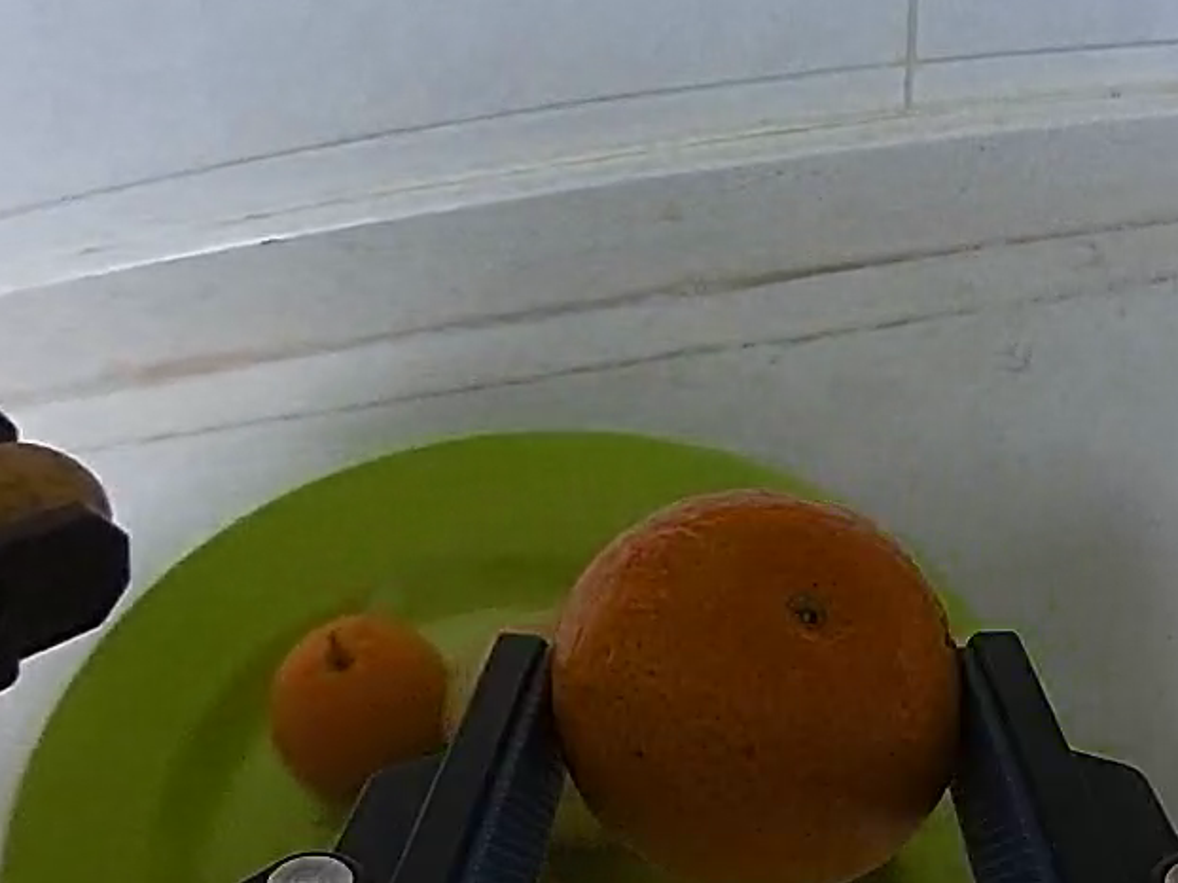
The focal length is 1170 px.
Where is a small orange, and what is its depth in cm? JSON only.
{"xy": [754, 673], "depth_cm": 9.7}
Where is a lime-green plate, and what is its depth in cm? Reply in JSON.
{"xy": [154, 785], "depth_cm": 21.9}
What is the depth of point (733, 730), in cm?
9.5
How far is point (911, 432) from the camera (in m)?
0.317
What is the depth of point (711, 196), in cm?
34.7
